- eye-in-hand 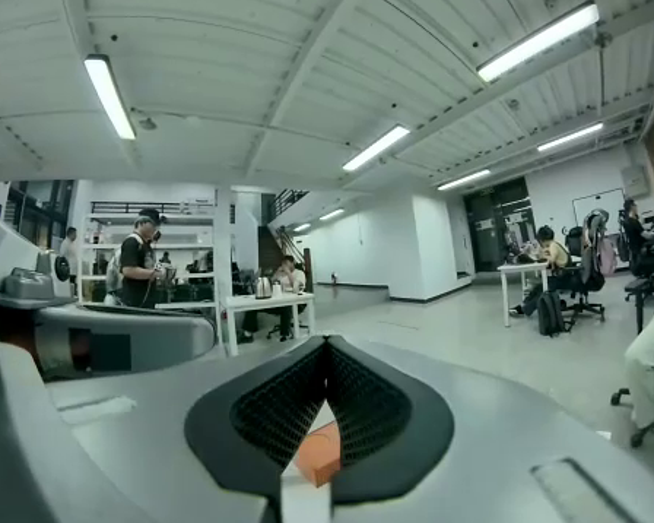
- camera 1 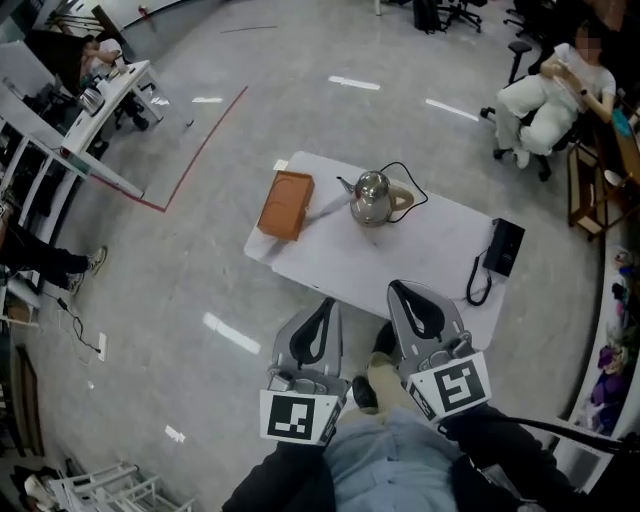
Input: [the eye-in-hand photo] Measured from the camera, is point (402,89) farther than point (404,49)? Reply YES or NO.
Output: YES.
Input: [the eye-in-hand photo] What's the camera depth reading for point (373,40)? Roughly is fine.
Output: Roughly 1.3 meters.
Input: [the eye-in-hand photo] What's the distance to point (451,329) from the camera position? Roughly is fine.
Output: Roughly 2.7 meters.
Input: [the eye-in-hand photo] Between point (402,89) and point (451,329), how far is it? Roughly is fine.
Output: Roughly 3.0 meters.
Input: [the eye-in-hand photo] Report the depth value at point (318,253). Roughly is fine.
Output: Roughly 7.2 meters.
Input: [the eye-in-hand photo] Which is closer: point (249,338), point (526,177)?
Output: Point (249,338).
